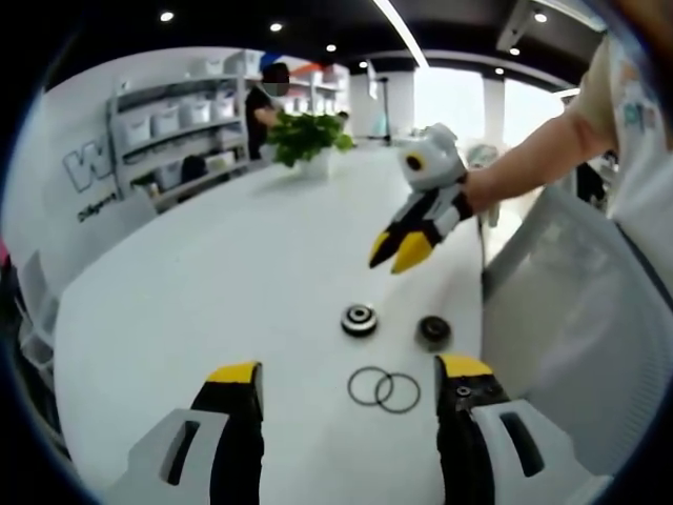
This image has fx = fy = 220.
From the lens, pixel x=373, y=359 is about 0.220 metres away.
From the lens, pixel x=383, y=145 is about 1.889 metres away.
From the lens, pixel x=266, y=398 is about 0.183 metres away.
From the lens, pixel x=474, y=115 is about 3.491 metres away.
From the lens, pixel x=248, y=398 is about 0.070 metres away.
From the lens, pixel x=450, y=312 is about 0.263 metres away.
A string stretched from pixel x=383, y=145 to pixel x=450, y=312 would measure 1.993 metres.
